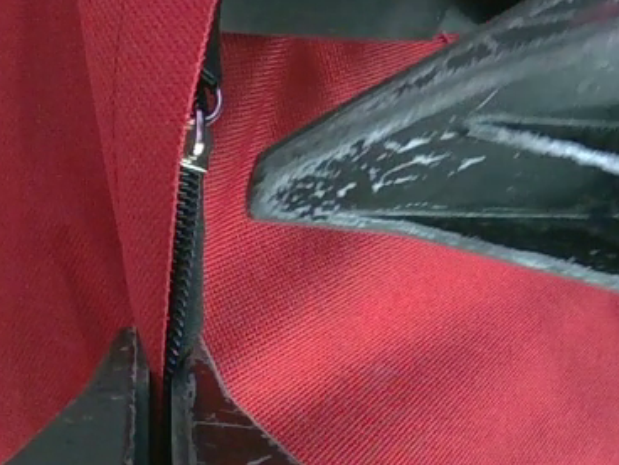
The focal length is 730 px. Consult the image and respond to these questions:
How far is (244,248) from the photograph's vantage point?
16.8cm

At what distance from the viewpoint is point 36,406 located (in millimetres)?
151

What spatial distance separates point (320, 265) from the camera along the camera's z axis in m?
0.18

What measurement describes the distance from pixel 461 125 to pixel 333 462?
0.10 meters

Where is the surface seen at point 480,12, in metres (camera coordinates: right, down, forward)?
(0.038, -0.051, 0.180)

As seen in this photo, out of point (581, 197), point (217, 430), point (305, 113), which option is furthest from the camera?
point (305, 113)

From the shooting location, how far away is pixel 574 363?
27.4 cm

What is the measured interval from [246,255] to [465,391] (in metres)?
0.09

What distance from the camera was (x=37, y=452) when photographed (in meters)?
0.08

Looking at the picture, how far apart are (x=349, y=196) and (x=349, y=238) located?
6.8 centimetres

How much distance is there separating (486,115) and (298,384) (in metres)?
0.08

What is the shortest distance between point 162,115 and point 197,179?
1.2 centimetres

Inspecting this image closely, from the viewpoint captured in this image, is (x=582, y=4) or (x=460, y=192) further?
(x=460, y=192)

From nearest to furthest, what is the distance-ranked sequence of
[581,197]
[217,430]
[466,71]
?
1. [217,430]
2. [466,71]
3. [581,197]

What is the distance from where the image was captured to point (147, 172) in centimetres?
11.4

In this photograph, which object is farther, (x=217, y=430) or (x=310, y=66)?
(x=310, y=66)

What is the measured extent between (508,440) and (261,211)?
149 mm

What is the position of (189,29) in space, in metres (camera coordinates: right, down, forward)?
(-0.019, -0.032, 0.115)

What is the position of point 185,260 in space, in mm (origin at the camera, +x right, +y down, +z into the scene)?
(-20, 4, 117)

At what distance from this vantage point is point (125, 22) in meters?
0.12

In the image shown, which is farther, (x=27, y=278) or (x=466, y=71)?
(x=27, y=278)

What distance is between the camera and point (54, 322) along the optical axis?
144mm

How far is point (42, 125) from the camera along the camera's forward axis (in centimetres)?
14.5
